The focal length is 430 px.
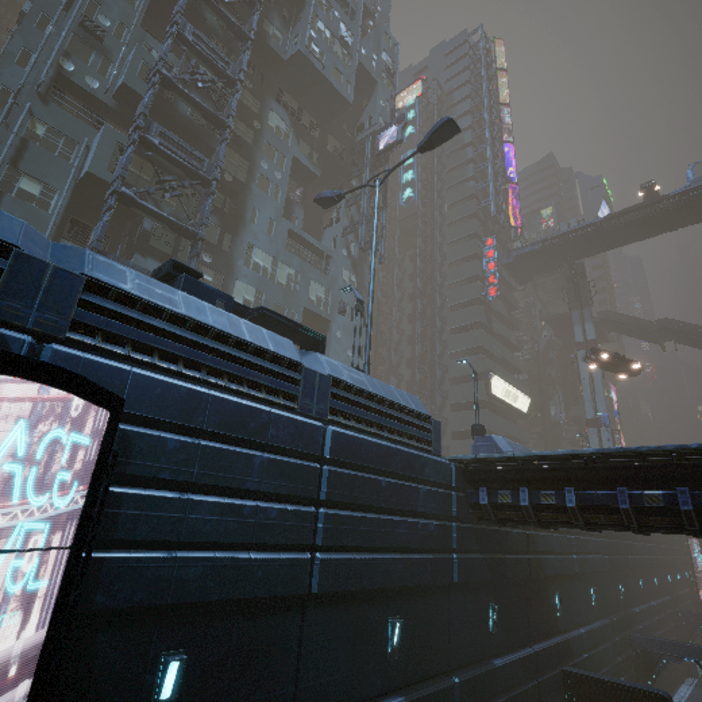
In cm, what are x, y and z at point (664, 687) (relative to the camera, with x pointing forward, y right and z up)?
(3044, 2203, -2362)

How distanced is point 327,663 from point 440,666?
4.69 m

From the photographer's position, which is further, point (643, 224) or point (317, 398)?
point (643, 224)

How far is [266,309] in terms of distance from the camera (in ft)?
45.2

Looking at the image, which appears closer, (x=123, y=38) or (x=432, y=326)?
(x=123, y=38)

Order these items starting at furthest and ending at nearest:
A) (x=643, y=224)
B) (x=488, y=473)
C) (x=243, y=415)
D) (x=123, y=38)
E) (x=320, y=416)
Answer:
(x=643, y=224) > (x=123, y=38) > (x=488, y=473) > (x=320, y=416) > (x=243, y=415)

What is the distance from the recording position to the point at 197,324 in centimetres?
880

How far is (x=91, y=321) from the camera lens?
7260mm

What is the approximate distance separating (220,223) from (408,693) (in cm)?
2503

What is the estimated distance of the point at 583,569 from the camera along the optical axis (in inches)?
872

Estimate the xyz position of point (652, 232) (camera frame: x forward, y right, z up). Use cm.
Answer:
(4646, 3266, 1283)

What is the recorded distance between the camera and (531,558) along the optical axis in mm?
17622

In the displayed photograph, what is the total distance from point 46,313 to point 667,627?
46580 millimetres

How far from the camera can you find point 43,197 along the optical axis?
1990cm

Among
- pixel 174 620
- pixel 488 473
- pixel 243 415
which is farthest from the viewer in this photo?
pixel 488 473

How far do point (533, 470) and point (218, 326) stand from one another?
33.5 ft

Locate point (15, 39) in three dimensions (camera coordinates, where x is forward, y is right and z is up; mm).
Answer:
(23001, -17915, 16632)

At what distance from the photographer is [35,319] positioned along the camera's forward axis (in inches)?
263

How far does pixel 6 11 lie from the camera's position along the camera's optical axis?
50.5m

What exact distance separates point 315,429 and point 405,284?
4895 centimetres

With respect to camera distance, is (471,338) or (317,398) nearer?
(317,398)

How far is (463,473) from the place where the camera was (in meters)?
14.7

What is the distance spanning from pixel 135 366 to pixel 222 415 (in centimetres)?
178
